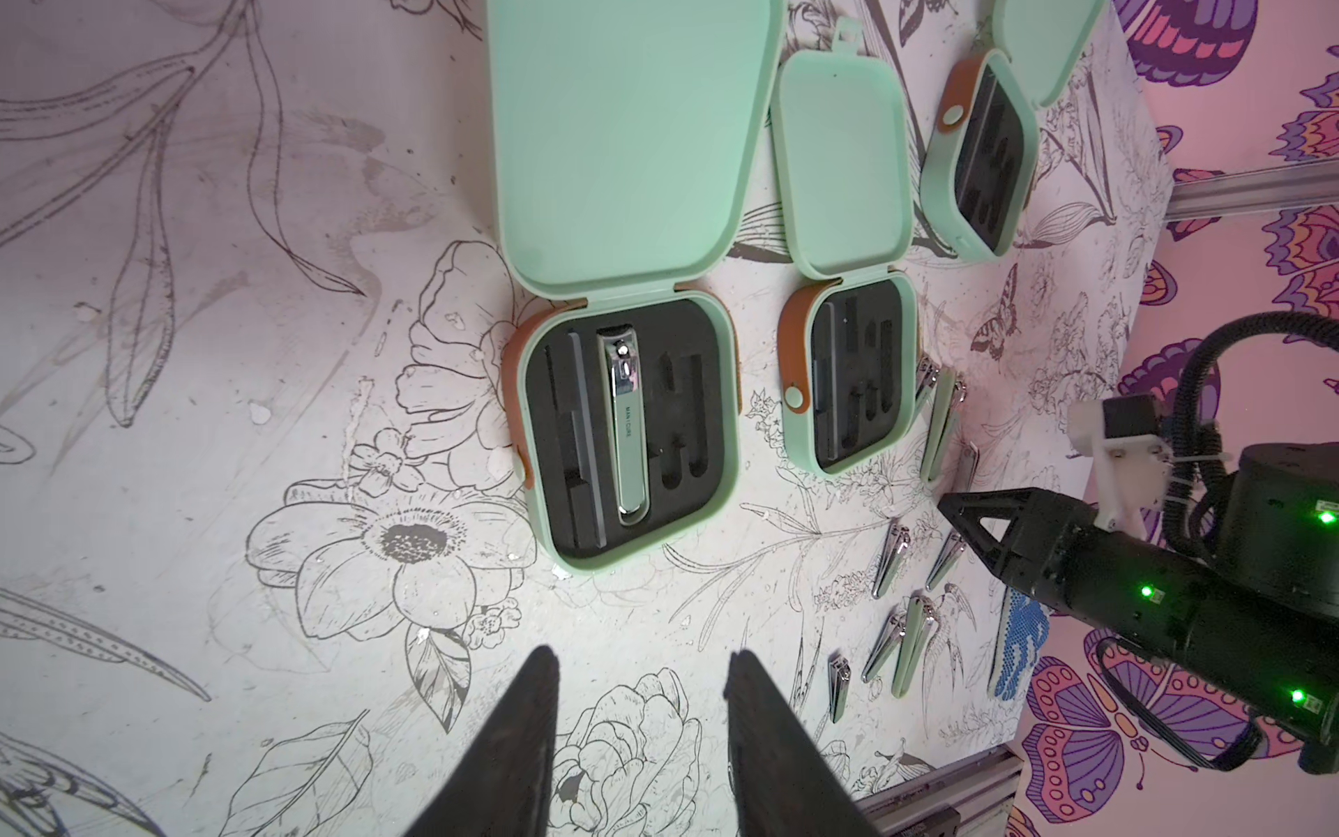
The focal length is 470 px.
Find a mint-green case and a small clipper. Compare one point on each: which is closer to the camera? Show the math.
Mint-green case: at (630, 88), depth: about 15.4 cm
Small clipper: at (625, 420), depth: about 20.5 cm
Depths: 15.4 < 20.5
Closer: mint-green case
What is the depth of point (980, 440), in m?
0.421
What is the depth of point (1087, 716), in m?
0.595
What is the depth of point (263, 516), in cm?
15.6
